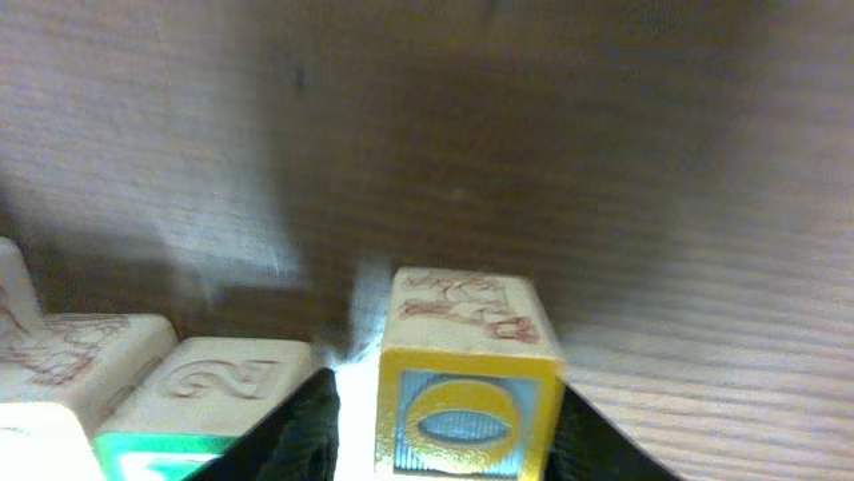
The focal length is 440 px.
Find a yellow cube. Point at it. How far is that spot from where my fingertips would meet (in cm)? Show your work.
Where the fingertips would meet: at (425, 395), depth ≈ 9.5 cm
Yellow cube: at (473, 366), depth ≈ 6.9 cm
Ahead = object depth − fingertip depth = 6.9 − 9.5 = -2.6 cm
Right of the fingertips ≈ 0.8 cm
Down from the fingertips ≈ -1.4 cm
Straight-line distance = √(ahead² + right² + down²) = √((-2.6)² + 0.8² + (-1.4)²) = 3.1 cm
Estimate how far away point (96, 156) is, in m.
0.088
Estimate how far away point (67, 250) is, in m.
0.095
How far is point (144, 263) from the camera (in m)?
0.096
